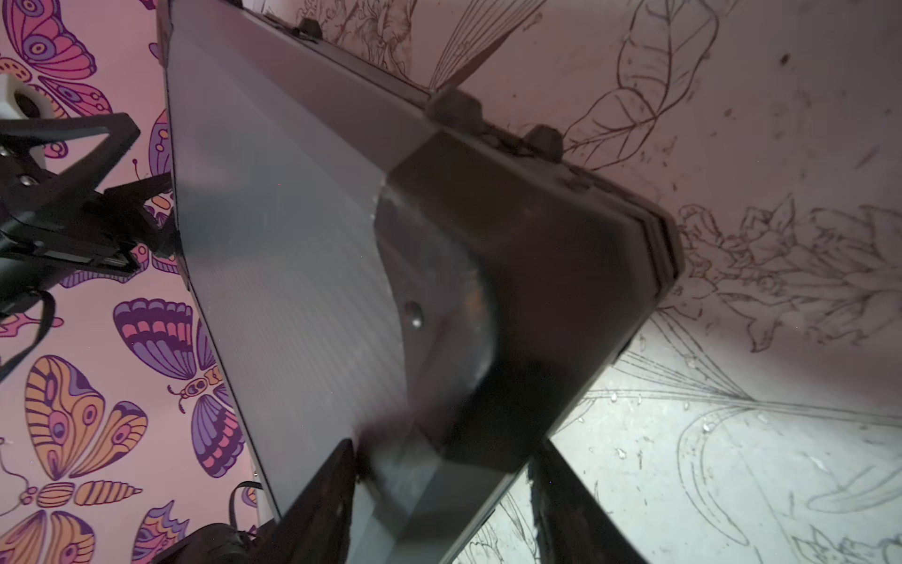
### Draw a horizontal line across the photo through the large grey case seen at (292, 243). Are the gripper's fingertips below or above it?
In the photo, the gripper's fingertips are below the large grey case seen at (292, 243).

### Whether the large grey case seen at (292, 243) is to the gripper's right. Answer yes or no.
No.

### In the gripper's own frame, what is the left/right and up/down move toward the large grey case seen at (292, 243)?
Move the gripper 52 mm to the left and 49 mm up.

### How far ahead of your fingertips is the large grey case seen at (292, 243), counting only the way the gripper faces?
I'd say 39 mm.

